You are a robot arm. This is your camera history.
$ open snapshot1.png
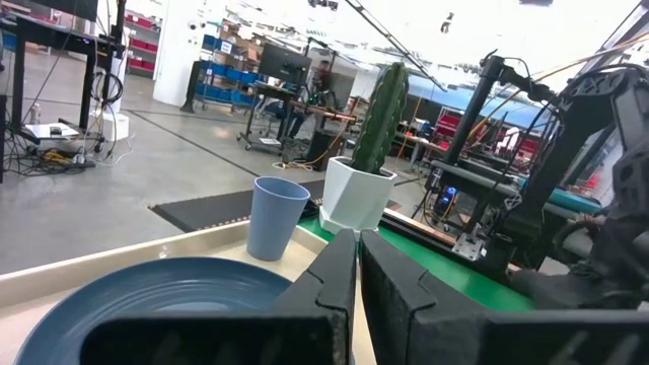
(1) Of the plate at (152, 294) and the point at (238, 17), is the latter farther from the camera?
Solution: Yes.
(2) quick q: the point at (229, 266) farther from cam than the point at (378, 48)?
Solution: No.
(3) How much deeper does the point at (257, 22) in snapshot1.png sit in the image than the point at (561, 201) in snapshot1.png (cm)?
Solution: ~445 centimetres.
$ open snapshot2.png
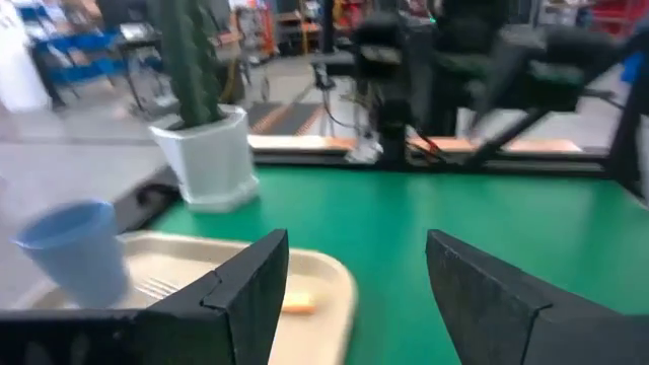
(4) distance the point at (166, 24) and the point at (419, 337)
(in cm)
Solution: ~50 centimetres.
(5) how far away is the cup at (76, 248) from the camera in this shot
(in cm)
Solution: ~33 centimetres.
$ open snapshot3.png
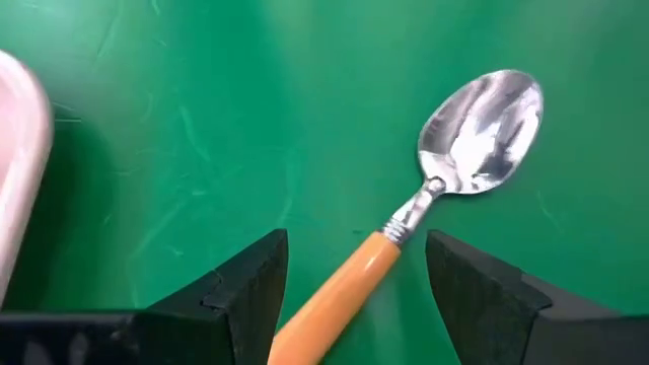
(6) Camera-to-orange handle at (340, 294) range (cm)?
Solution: ~11 centimetres.
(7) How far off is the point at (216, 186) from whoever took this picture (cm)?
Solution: ~14 centimetres.
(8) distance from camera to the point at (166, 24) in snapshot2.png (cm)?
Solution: ~45 centimetres.
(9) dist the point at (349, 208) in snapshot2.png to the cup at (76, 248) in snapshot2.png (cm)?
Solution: ~35 centimetres.
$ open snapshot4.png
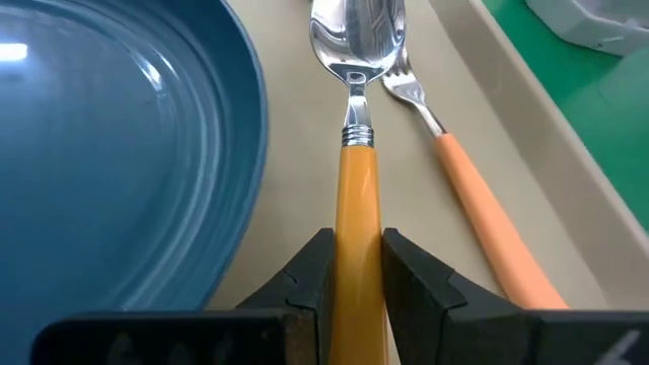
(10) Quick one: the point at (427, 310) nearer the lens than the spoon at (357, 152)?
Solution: Yes.
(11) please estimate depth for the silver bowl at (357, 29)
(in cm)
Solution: ~14 centimetres.
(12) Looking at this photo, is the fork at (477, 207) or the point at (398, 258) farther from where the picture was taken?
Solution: The fork at (477, 207).
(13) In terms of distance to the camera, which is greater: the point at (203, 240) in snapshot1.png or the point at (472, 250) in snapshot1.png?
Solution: The point at (472, 250) in snapshot1.png.
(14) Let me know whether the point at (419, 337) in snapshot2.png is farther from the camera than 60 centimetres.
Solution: No.
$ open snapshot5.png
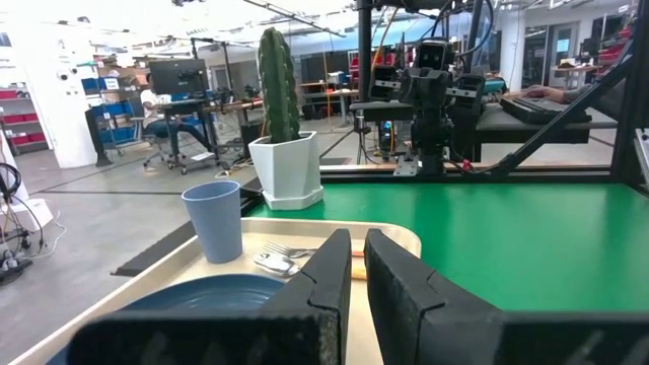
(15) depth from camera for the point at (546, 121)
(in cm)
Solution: ~126 centimetres.
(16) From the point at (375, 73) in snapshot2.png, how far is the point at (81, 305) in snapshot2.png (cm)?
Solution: ~40 centimetres.
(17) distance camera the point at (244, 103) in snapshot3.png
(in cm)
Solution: ~15 centimetres.
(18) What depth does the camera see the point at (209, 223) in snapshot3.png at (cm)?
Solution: ~13 centimetres.
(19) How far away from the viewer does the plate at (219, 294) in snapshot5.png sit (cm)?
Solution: ~39 centimetres.
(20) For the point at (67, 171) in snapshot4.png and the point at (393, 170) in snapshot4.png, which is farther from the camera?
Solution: The point at (393, 170) in snapshot4.png.
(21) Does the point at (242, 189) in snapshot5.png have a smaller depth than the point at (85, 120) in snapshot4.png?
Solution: No.
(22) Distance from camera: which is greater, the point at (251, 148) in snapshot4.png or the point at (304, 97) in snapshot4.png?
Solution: The point at (304, 97) in snapshot4.png.
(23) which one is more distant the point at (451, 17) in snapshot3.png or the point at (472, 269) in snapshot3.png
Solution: The point at (451, 17) in snapshot3.png.
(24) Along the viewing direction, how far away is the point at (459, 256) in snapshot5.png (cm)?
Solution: ~49 centimetres.
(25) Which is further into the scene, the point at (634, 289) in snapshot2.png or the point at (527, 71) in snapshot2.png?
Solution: The point at (634, 289) in snapshot2.png.
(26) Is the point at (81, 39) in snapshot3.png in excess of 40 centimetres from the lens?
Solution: No.
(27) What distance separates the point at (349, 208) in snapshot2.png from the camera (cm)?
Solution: ~53 centimetres.
